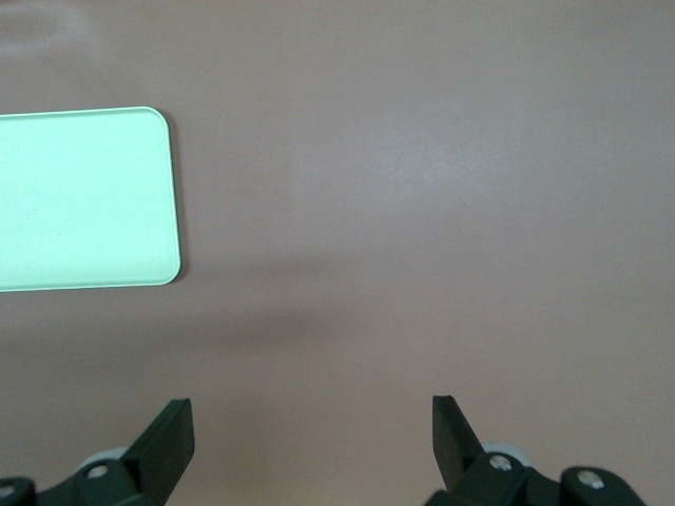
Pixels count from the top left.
Could you check if the tray @ (78,200) is closer to the camera than 12 in? Reply YES or NO. Answer: NO
Is pixel (483,377) more distant from the camera than 50 in? Reply YES or NO. Answer: NO
How far into the scene is pixel (263,191), counting from the camera? I need it in inches. Answer: about 24.0 in
Estimate the camera's range to pixel (31,169). I need it in inches. Answer: about 24.0 in
what depth is pixel (324,154) at
I need it in inches. Answer: about 23.6 in
Estimate how far from the lens pixel (286,127) is. I need it in inches. Answer: about 23.5 in
Work out how far pixel (297,98) is from the camera's viewpoint. I need it in inches. Answer: about 23.3 in
